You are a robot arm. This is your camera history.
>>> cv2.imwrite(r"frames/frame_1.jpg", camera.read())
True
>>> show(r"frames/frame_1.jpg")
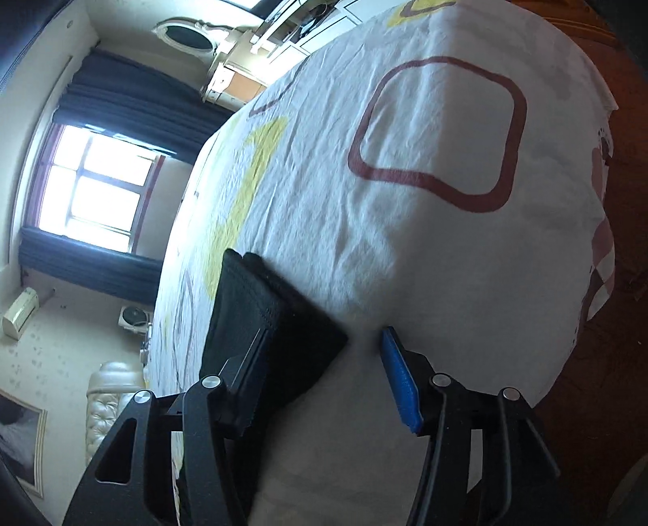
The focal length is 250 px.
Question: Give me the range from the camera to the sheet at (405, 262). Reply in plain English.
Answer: Its depth is about 121 millimeters.

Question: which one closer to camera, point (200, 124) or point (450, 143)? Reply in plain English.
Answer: The nearer one is point (450, 143).

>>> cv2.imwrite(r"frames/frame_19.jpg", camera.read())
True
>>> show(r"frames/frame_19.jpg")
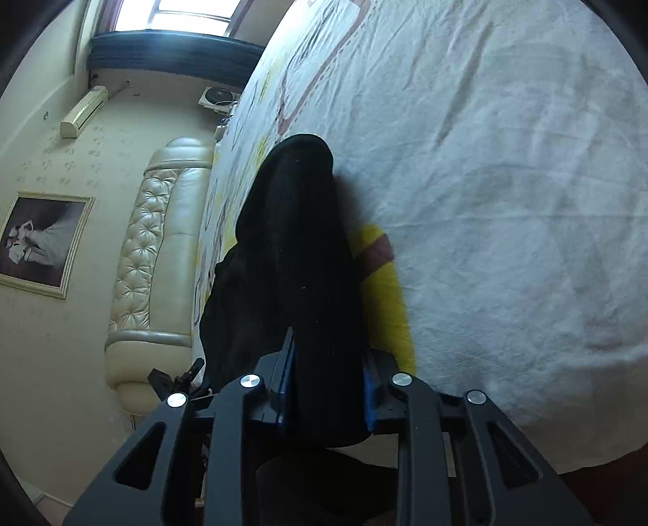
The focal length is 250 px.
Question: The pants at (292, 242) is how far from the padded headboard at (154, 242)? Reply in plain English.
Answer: ~1532 millimeters

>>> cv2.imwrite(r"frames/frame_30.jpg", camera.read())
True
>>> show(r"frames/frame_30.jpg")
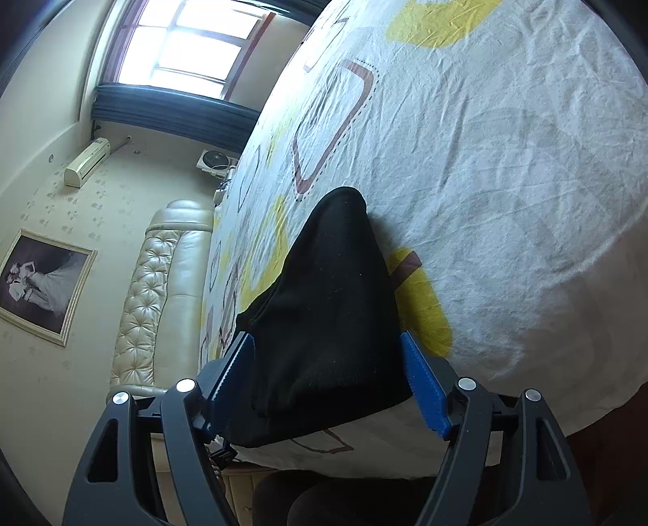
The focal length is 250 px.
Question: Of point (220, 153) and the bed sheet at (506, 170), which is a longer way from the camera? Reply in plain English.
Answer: Point (220, 153).

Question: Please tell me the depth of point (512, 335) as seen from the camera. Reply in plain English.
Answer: Maybe 89 millimeters.

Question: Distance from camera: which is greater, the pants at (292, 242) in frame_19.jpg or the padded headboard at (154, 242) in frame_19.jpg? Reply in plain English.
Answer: The padded headboard sits farther back.

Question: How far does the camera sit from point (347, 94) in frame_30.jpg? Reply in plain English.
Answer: 287 millimeters.

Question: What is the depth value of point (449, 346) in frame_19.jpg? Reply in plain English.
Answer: 73 millimeters from the camera.

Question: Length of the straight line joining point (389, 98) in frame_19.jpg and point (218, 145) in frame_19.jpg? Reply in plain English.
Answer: approx 1909 millimeters

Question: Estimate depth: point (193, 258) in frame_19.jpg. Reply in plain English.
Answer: Around 1269 millimeters.

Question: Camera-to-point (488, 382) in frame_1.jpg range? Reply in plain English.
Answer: 81 millimeters or so.

